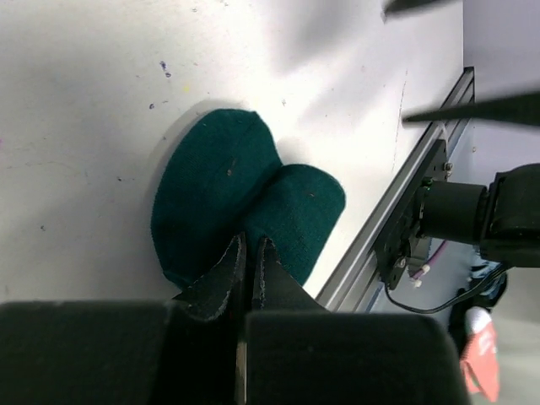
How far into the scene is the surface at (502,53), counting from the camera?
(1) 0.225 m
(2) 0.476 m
(2)

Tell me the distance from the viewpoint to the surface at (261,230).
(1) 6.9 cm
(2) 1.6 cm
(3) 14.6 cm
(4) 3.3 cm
(3)

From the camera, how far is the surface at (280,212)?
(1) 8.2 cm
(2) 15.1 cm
(2)

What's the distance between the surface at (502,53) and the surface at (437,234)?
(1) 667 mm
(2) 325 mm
(2)

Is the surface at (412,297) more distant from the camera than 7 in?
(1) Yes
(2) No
(1)

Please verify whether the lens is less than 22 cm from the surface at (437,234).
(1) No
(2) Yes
(1)

